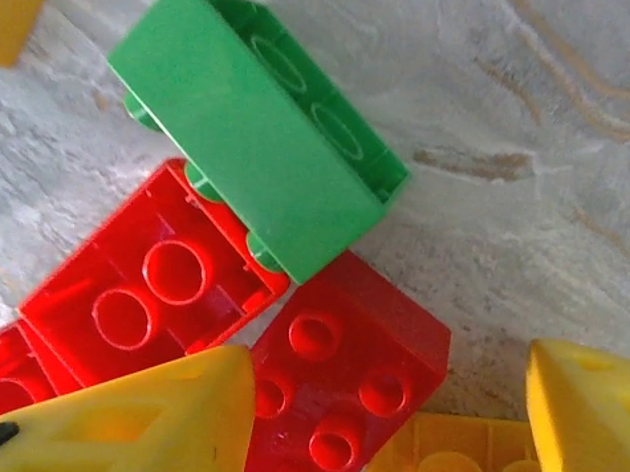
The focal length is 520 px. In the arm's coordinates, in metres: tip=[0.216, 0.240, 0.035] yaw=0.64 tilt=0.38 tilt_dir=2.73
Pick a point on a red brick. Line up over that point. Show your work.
Red brick: at (342, 375)
Going straight down, the gripper lands at: (394, 358)
Gap right in the image ~ -0.009 m
Gap up in the image ~ -0.004 m
Image right, in the arm's axes = (cos(yaw), sin(yaw)) = (cos(0.64), sin(0.64)) = (0.802, 0.597)
Image up, in the arm's axes = (-sin(yaw), cos(yaw)) = (-0.597, 0.802)
Move = gap right * image right + gap up * image up = -0.009 * (0.802, 0.597) + (-0.004) * (-0.597, 0.802) = (-0.005, -0.009) m
New position = tip + move = (0.216, 0.240) + (-0.005, -0.009) = (0.211, 0.231) m
Length of the move = sqrt((-0.005)**2 + (-0.009)**2) = 0.010 m
Already lined up (within 0.02 m)? 0.010 < 0.02, so yes
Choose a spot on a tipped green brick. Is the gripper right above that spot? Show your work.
Tipped green brick: at (257, 125)
Going straight down, the gripper lands at: (394, 358)
Gap right in the image ~ -0.017 m
Gap up in the image ~ 0.044 m
Image right, in the arm's axes = (cos(yaw), sin(yaw)) = (cos(0.64), sin(0.64)) = (0.802, 0.597)
Image up, in the arm's axes = (-sin(yaw), cos(yaw)) = (-0.597, 0.802)
Move = gap right * image right + gap up * image up = -0.017 * (0.802, 0.597) + 0.044 * (-0.597, 0.802) = (-0.040, 0.025) m
New position = tip + move = (0.216, 0.240) + (-0.040, 0.025) = (0.176, 0.265) m
Length of the move = sqrt((-0.040)**2 + 0.025**2) = 0.047 m
Lined up (within 0.02 m)? 0.047 >= 0.02, so no
